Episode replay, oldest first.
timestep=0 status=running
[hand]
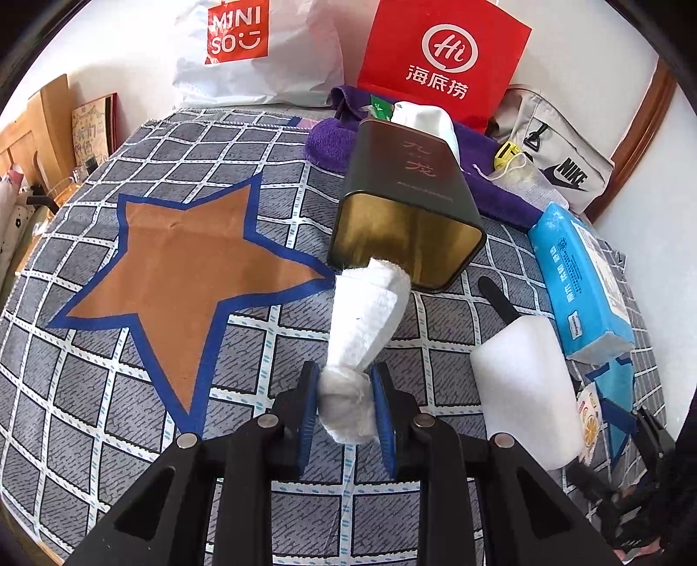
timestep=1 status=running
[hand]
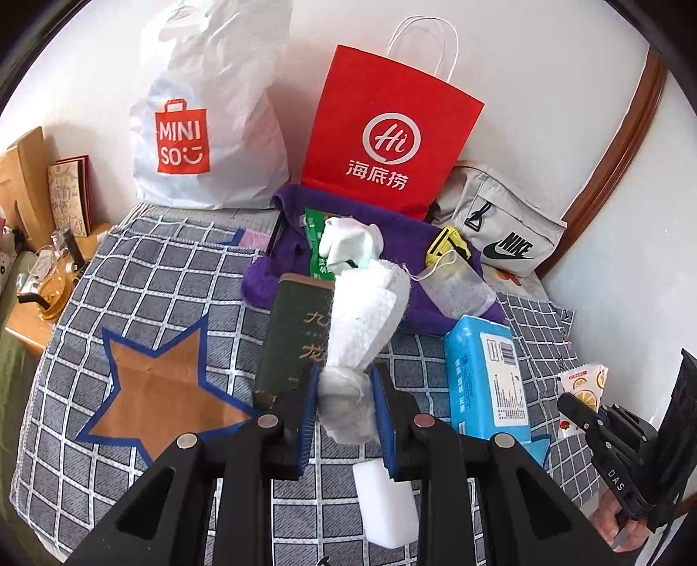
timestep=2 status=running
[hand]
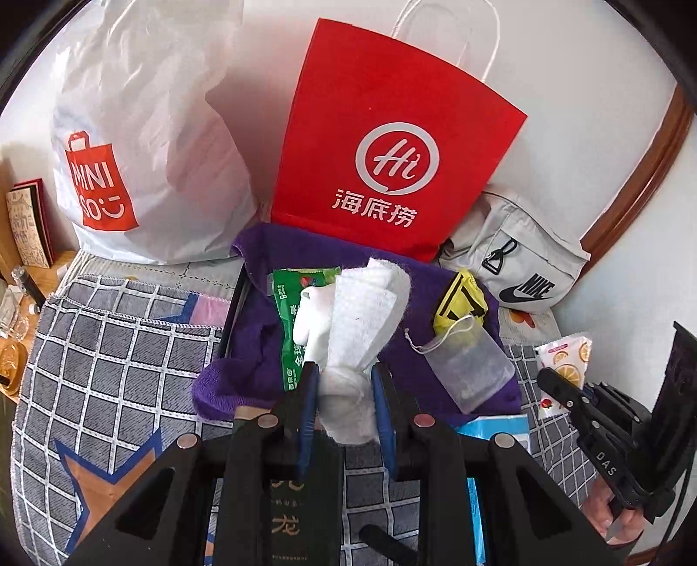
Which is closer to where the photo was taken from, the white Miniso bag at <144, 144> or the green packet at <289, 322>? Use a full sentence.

Between the white Miniso bag at <144, 144> and the green packet at <289, 322>, the lens is nearest to the white Miniso bag.

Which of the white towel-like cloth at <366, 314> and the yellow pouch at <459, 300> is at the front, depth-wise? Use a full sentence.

In the comparison between the white towel-like cloth at <366, 314> and the yellow pouch at <459, 300>, the closer to the camera is the white towel-like cloth.

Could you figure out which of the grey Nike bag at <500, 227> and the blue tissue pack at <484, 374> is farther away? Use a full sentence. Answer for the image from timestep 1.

Ranking the grey Nike bag at <500, 227> and the blue tissue pack at <484, 374> by depth, the farther comes out as the grey Nike bag.

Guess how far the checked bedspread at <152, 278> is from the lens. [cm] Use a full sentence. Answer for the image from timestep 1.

From the lens, the checked bedspread at <152, 278> is about 26.1 centimetres away.

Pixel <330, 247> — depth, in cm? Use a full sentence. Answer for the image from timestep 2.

By my estimate, pixel <330, 247> is 31.4 centimetres from the camera.

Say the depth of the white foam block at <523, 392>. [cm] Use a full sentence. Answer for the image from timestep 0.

The distance from the camera to the white foam block at <523, 392> is 10.5 centimetres.

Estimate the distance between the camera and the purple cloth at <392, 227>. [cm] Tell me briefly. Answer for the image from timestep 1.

The depth of the purple cloth at <392, 227> is 43.1 centimetres.

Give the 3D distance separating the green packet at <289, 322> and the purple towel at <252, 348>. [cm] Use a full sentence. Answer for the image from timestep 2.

The direct distance between the green packet at <289, 322> and the purple towel at <252, 348> works out to 4.2 centimetres.

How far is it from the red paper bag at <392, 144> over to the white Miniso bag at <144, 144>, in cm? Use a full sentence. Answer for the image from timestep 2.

The real-world distance between the red paper bag at <392, 144> and the white Miniso bag at <144, 144> is approximately 21.5 centimetres.

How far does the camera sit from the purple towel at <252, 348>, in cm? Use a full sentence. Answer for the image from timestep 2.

In camera coordinates, the purple towel at <252, 348> has a depth of 23.1 centimetres.

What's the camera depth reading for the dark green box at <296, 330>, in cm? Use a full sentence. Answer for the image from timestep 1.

The distance from the camera to the dark green box at <296, 330> comes out to 21.6 centimetres.

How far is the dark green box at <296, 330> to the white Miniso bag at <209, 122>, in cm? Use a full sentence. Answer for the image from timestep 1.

The direct distance between the dark green box at <296, 330> and the white Miniso bag at <209, 122> works out to 25.2 centimetres.

